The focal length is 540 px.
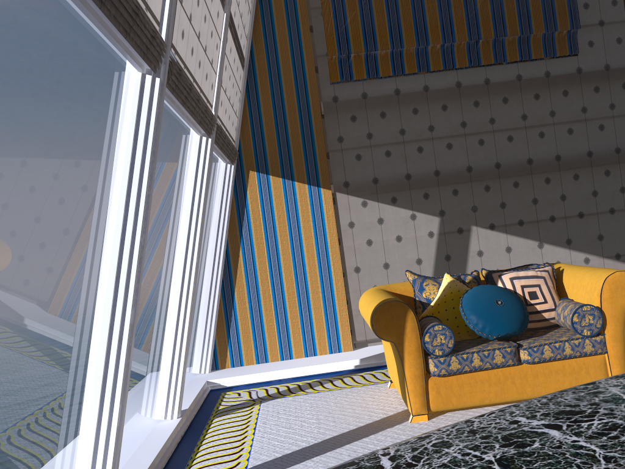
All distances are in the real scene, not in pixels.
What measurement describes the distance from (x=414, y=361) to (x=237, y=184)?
2876 millimetres

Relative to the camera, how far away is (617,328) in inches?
141

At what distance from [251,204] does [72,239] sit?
19.5 m

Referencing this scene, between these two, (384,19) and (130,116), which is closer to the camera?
(130,116)

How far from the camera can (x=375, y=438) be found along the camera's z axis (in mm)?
3388

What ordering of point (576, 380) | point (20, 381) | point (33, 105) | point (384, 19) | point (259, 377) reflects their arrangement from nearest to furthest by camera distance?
1. point (576, 380)
2. point (259, 377)
3. point (384, 19)
4. point (20, 381)
5. point (33, 105)

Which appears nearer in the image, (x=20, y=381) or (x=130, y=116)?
(x=130, y=116)

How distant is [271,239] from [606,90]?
393 centimetres

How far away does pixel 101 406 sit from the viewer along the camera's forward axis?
8.35 feet

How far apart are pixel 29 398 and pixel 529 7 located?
2221 cm

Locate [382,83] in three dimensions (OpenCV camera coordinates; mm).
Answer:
(619, -1651, 5699)

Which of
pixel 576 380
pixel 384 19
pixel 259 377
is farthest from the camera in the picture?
pixel 384 19

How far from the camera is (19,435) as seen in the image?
67.8 feet

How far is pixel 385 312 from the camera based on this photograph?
3.55 metres

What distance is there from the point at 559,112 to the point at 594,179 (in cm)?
80

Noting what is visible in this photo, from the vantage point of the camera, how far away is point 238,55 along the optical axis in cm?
503

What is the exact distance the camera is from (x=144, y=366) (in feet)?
75.5

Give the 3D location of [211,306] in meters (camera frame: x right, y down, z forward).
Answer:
(-1.14, 0.67, 5.47)

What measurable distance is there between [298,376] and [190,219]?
6.52 ft

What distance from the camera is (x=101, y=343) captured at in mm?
2535

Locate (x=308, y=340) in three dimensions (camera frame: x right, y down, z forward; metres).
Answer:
(-0.16, 1.04, 5.62)

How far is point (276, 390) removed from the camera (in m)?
4.80

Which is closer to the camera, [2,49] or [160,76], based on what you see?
[160,76]
